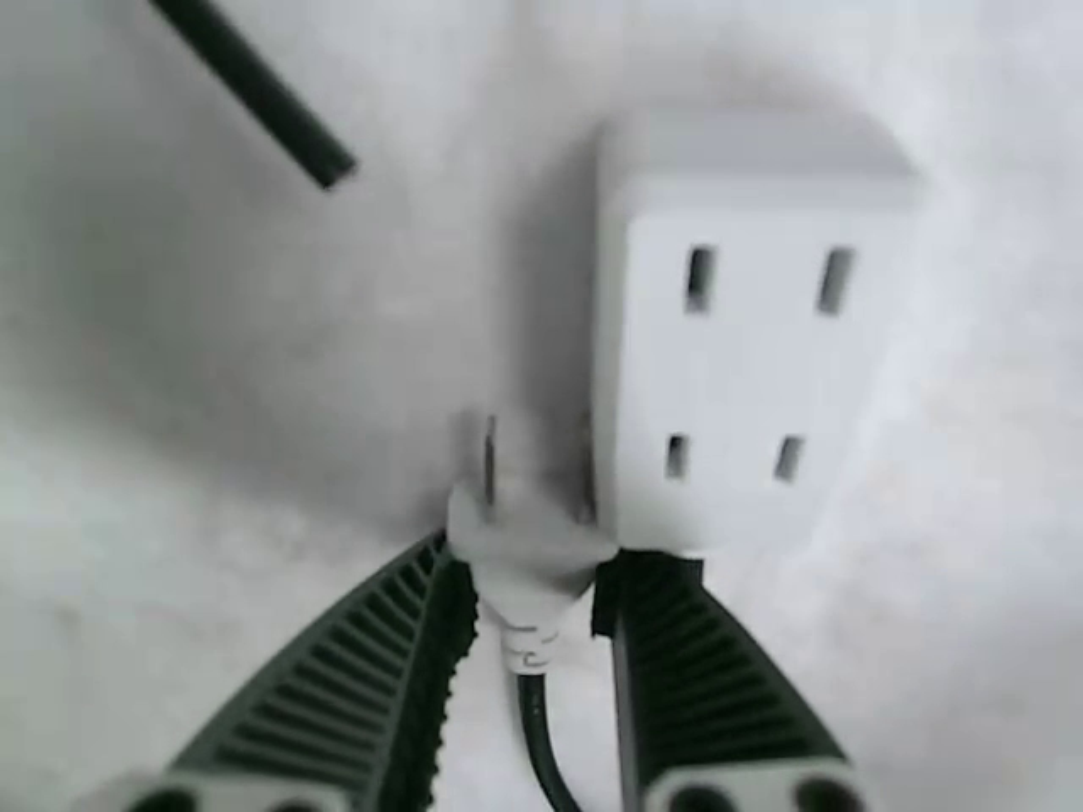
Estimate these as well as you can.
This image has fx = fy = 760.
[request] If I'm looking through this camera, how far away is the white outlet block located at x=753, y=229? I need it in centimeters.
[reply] approximately 7.9 cm
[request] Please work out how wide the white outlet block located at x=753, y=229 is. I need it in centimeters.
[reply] approximately 3.2 cm
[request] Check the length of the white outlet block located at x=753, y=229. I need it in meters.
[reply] approximately 0.056 m
